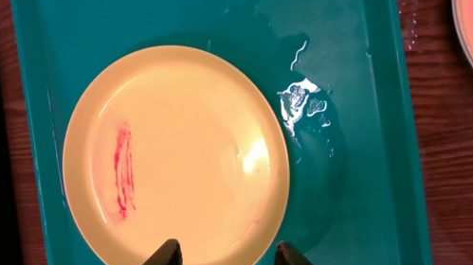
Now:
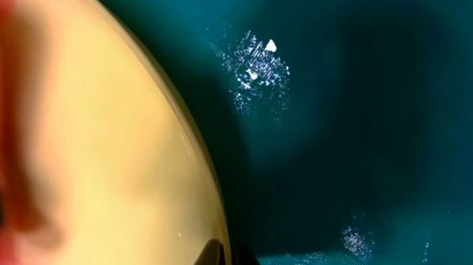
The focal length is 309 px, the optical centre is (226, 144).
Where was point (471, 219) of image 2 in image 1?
[339, 156]
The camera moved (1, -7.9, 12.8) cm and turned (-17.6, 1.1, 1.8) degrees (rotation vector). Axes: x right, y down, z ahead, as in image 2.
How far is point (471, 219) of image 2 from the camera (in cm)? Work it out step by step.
Match in image 1: (339, 156)
Lens distortion: small
With the camera's turn undone = (339, 156) rotated by (17.6, -1.1, -1.8) degrees = (335, 56)
Parallax in y = 56 - 219 = -163 px
Pixels from centre = 56 - 144 = -88 px
Depth = (focal length × move down - pixels from centre × move ahead) / parallax = (309 × (-7.9) - (-88) × 12.8) / (-163) = (-2441.1 - (-1126.4)) / (-163) = -1314.7 / (-163) = 8.1 cm
